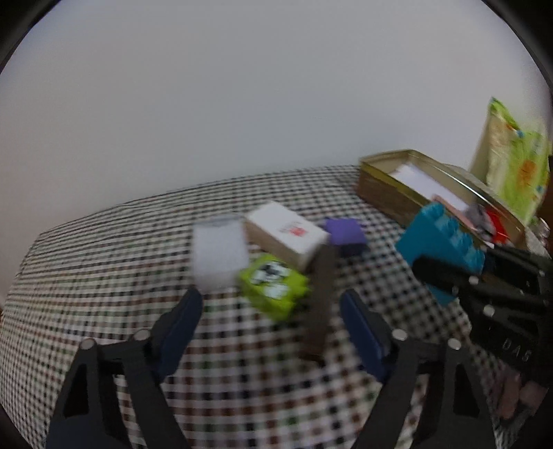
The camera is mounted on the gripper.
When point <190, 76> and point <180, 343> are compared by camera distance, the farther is point <190, 76>.
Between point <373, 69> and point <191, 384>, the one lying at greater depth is point <373, 69>.
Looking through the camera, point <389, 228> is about 24.6 cm away.
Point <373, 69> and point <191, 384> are 49.9 cm apart.
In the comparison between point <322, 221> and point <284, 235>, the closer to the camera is point <284, 235>.
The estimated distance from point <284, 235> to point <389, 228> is 14.9 cm.
